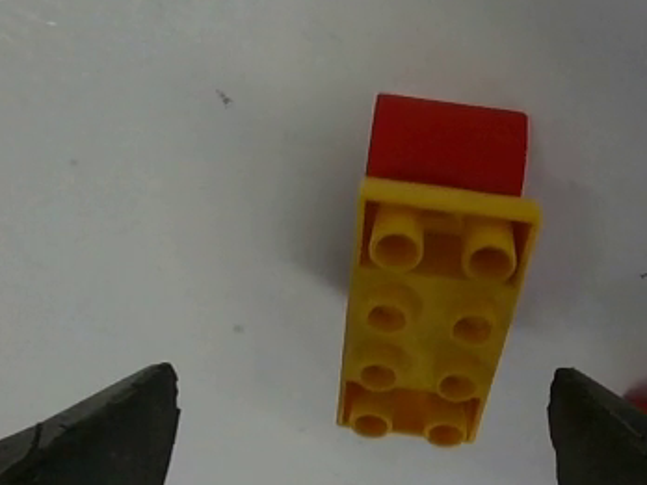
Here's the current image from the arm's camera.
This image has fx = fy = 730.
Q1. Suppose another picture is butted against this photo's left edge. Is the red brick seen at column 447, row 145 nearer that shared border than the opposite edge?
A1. no

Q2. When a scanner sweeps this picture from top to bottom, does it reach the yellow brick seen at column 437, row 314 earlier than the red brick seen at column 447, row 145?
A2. no

